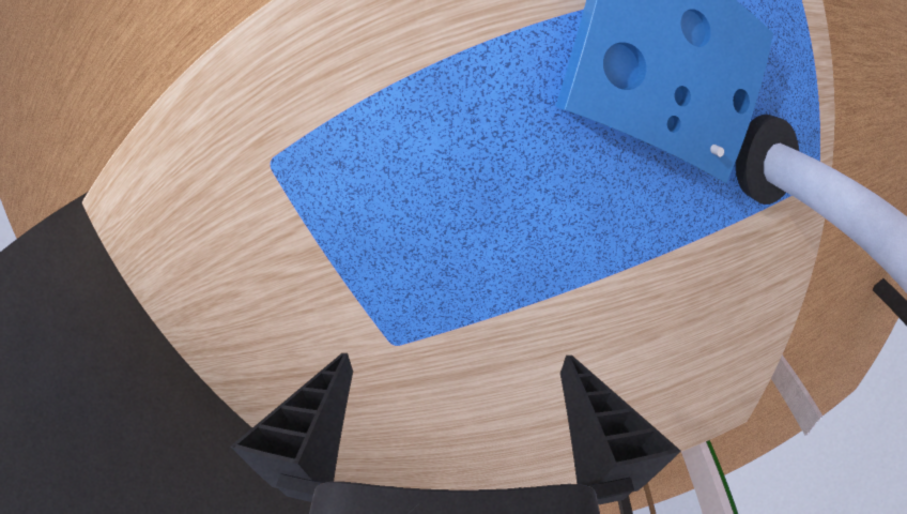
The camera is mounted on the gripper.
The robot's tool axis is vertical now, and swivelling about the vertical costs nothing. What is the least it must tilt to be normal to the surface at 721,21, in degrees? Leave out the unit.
0
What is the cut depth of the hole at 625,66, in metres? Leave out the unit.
0.013
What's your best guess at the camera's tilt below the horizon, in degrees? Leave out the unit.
59
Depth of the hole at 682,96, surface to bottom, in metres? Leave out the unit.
0.012
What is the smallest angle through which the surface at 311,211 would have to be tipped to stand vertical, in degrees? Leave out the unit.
90
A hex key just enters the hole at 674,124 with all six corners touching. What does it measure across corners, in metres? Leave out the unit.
0.013
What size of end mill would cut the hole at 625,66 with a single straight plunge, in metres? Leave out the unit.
0.035
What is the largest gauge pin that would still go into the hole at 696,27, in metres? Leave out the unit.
0.030
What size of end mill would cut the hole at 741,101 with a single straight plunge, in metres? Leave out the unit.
0.022
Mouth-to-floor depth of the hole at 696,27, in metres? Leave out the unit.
0.008
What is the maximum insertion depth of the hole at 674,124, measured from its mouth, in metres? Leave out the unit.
0.010
